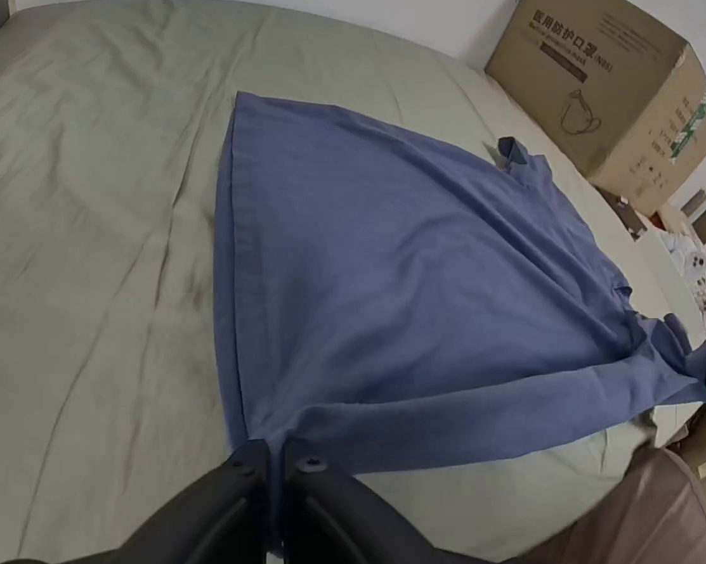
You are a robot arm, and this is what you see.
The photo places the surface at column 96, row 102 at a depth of 32.4 cm.
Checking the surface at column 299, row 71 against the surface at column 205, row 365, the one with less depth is the surface at column 205, row 365.
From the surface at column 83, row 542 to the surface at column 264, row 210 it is 26.6 cm.
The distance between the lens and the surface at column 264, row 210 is 27.9 cm.
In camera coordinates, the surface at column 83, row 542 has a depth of 12.4 cm.
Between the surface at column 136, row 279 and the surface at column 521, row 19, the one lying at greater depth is the surface at column 521, row 19.
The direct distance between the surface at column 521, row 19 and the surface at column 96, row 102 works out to 127.9 cm.
